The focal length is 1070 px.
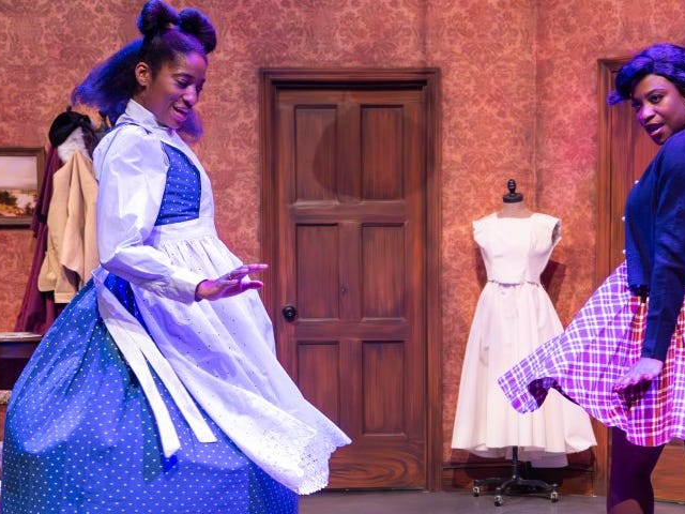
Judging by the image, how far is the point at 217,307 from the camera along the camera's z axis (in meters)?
2.47

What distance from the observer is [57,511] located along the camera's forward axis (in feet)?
7.16

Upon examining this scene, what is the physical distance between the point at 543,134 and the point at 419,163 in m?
0.64

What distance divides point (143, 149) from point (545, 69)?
3.34m

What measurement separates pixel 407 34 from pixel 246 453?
11.2 feet

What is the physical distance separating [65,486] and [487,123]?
3.52 m

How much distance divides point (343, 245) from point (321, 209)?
0.69ft

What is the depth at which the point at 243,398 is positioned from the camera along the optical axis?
2.35 metres

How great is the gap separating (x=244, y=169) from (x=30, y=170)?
1002 mm

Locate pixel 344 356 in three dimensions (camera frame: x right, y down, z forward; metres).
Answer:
(0.01, 0.50, 5.37)

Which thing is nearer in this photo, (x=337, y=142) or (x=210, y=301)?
(x=210, y=301)

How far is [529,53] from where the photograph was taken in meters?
5.30

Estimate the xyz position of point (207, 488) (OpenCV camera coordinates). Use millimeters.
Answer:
(-273, 469, 2191)

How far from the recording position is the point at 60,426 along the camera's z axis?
7.27 ft

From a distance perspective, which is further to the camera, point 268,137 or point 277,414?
point 268,137

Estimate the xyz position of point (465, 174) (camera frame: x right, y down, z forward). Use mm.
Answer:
(607, -411, 5277)

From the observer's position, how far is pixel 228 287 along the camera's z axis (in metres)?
2.18

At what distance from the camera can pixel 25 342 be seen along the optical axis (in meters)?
4.64

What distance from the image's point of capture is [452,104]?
5.28m

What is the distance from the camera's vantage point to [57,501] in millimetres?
2188

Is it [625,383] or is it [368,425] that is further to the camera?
[368,425]
